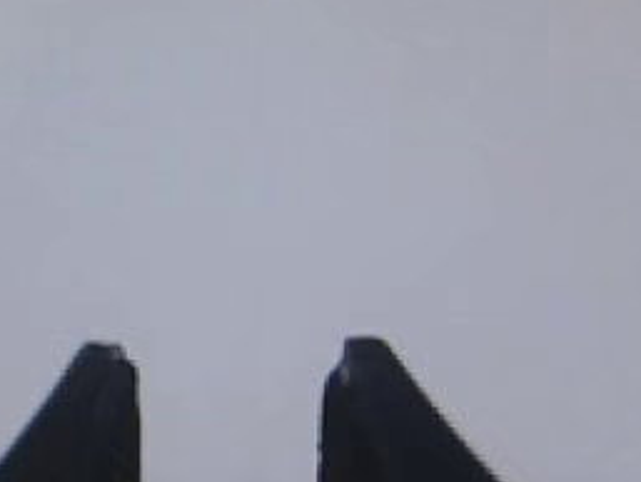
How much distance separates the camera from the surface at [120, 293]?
~0.366 meters.
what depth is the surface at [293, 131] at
~0.397 meters.
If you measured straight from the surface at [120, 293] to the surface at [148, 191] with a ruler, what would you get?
~0.037 meters.
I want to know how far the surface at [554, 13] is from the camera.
~0.424 meters.
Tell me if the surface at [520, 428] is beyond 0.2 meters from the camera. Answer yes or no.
Yes.
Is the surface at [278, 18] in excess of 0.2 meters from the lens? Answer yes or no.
Yes.
